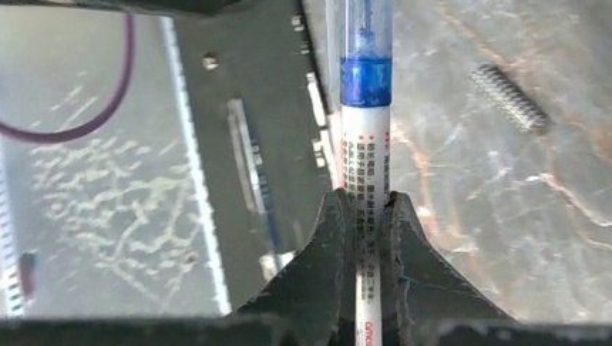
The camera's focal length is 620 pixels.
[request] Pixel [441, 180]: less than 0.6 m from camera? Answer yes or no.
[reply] yes
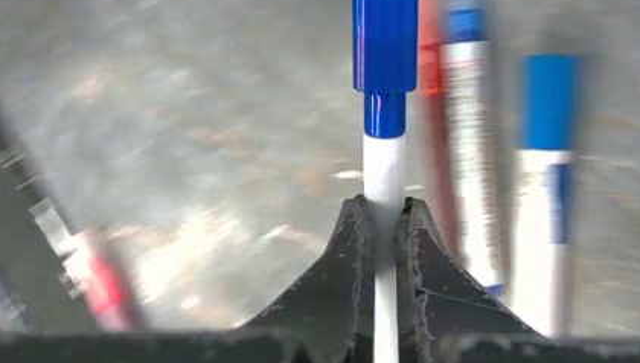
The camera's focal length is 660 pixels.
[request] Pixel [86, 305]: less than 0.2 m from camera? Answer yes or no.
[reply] no
